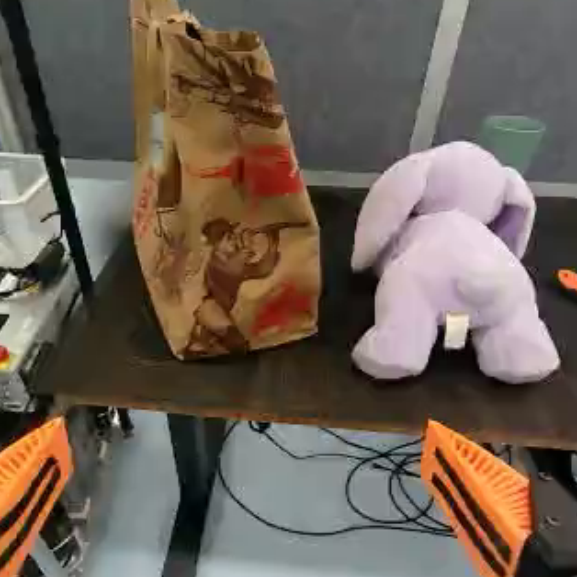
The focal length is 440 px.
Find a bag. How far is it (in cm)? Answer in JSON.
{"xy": [225, 223], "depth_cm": 41.7}
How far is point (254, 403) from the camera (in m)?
0.491
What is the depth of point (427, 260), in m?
0.477
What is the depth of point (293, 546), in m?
1.006
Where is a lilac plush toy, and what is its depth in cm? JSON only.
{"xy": [456, 265], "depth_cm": 45.4}
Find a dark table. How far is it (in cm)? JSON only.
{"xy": [379, 403], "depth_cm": 49.4}
